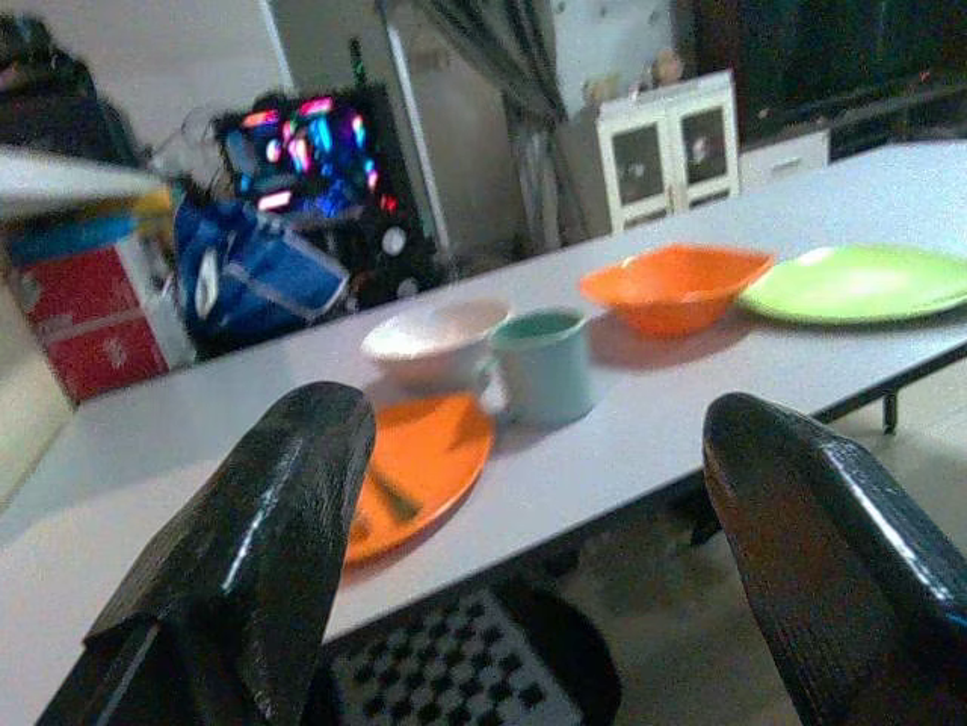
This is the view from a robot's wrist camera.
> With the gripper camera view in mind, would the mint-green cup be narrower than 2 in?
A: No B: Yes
A
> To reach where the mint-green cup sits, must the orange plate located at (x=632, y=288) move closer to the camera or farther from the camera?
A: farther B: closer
B
